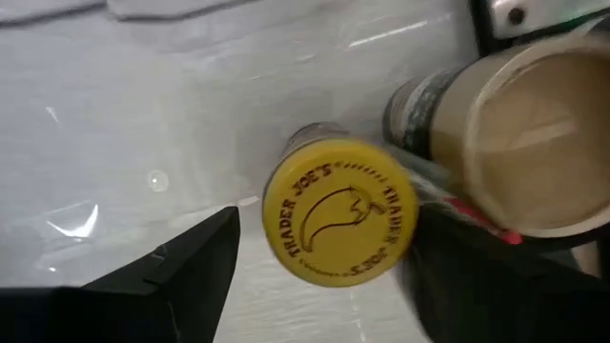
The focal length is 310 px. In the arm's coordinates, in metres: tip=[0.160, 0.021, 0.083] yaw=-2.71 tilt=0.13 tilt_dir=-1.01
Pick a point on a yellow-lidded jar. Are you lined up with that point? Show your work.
Yellow-lidded jar: pixel (340, 224)
Spot straight below the gripper: (333, 223)
Error right in the image ≈ 0.001 m
Error up in the image ≈ 0.005 m
Image right, in the arm's axes = (cos(yaw), sin(yaw)) = (cos(-2.71), sin(-2.71)) = (-0.908, -0.418)
Image up, in the arm's axes = (-sin(yaw), cos(yaw)) = (0.418, -0.908)
Move = error right × image right + error up × image up = 0.001 × (-0.908, -0.418) + 0.005 × (0.418, -0.908) = (0.001, -0.005) m
New position = tip + move = (0.160, 0.021) + (0.001, -0.005) = (0.161, 0.016) m
Distance to move = √(0.001² + (-0.005)²) = 0.005 m
Lined up (within 0.02 m)? 0.005 < 0.02, so yes
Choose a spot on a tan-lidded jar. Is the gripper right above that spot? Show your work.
Tan-lidded jar: pixel (538, 143)
Spot straight below the gripper: (333, 223)
Error right in the image ≈ 0.063 m
Error up in the image ≈ 0.031 m
Image right, in the arm's axes = (cos(yaw), sin(yaw)) = (cos(-2.71), sin(-2.71)) = (-0.908, -0.418)
Image up, in the arm's axes = (-sin(yaw), cos(yaw)) = (0.418, -0.908)
Move = error right × image right + error up × image up = 0.063 × (-0.908, -0.418) + 0.031 × (0.418, -0.908) = (-0.044, -0.054) m
New position = tip + move = (0.160, 0.021) + (-0.044, -0.054) = (0.116, -0.033) m
Distance to move = √((-0.044)² + (-0.054)²) = 0.070 m
Lined up (within 0.02 m)? 0.070 ≥ 0.02, so no
